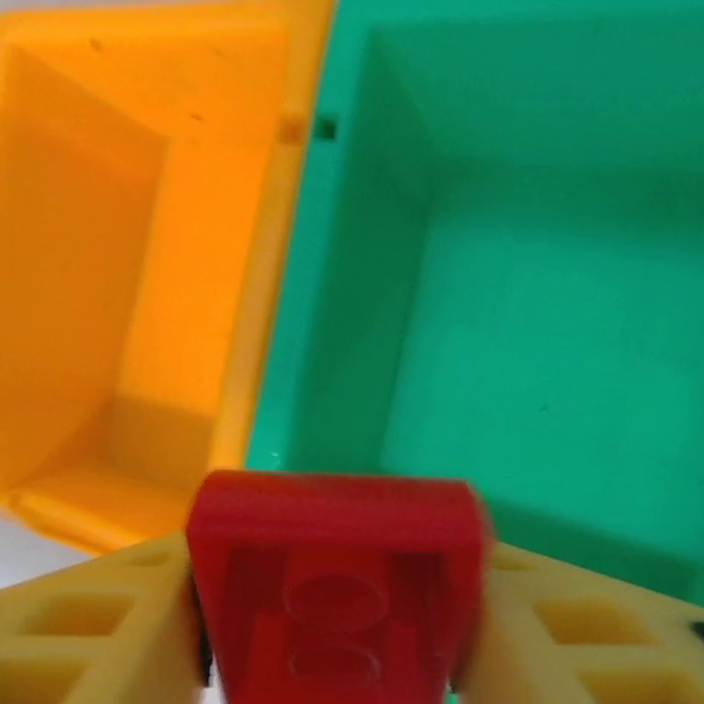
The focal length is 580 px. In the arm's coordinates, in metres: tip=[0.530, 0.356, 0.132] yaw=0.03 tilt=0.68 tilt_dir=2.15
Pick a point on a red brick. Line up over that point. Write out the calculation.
Red brick: pixel (333, 588)
Going straight down, the gripper lands at: (331, 558)
Offset right in the picture ≈ 0.008 m
Offset up in the picture ≈ 0.002 m
Picture right, in the arm's axes = (cos(yaw), sin(yaw)) = (cos(0.03), sin(0.03)) = (1.000, 0.030)
Picture up, in the arm's axes = (-sin(yaw), cos(yaw)) = (-0.030, 1.000)
Move = offset right · picture right + offset up · picture up = 0.008 · (1.000, 0.030) + 0.002 · (-0.030, 1.000) = (0.008, 0.002) m
Goal = tip + move = (0.530, 0.356) + (0.008, 0.002) = (0.538, 0.358) m
Distance to move = √(0.008² + 0.002²) = 0.008 m
Lined up to begin with (within 0.02 m)? 0.008 < 0.02, so yes
